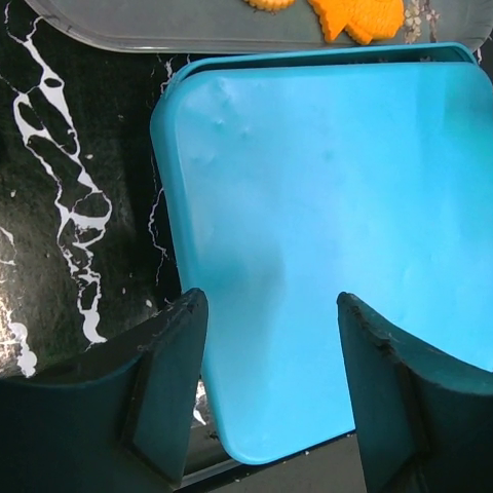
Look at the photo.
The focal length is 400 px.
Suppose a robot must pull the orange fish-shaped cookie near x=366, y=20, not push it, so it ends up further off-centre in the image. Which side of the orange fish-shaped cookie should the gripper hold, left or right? Right.
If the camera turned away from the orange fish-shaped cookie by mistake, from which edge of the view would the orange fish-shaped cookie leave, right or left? Right.
